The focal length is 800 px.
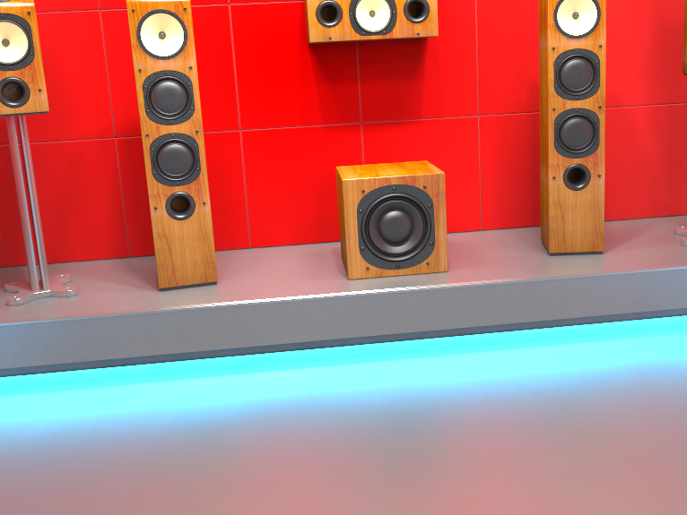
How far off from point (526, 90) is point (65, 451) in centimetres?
225

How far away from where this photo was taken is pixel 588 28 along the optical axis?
274 centimetres

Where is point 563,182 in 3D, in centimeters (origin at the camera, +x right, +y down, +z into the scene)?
(87, -30, 311)

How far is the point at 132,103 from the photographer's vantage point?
10.5 feet

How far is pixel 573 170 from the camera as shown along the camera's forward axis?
3.10 meters

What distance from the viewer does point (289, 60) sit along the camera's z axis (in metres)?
3.21

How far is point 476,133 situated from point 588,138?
61 cm

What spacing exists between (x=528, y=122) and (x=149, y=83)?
5.22 feet

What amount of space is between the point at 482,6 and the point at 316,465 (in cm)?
204

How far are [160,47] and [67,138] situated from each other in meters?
0.79

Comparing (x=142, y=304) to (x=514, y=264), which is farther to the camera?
(x=514, y=264)

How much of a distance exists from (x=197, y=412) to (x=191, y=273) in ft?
1.92

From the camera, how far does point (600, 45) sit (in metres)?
2.74

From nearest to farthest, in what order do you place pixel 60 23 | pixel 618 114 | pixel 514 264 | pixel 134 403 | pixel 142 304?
1. pixel 134 403
2. pixel 142 304
3. pixel 514 264
4. pixel 60 23
5. pixel 618 114

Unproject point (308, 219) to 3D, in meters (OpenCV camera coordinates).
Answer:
(-0.15, -0.16, 3.38)

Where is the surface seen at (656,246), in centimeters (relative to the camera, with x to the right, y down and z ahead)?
(120, -4, 300)

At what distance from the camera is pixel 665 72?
10.9 ft

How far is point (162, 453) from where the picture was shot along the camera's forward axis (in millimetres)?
2190

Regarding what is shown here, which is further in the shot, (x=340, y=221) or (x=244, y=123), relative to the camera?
(x=244, y=123)

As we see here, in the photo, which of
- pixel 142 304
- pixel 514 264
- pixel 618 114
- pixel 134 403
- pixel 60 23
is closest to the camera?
pixel 134 403

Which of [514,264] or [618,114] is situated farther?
[618,114]

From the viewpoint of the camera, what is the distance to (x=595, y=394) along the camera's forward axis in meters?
2.35

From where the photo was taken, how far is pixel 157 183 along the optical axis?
274cm
